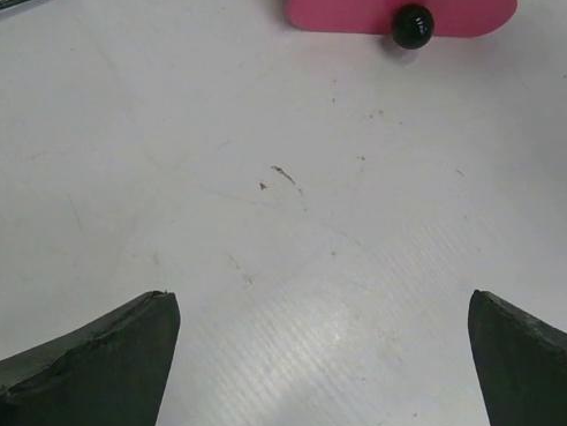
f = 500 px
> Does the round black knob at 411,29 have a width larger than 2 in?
no
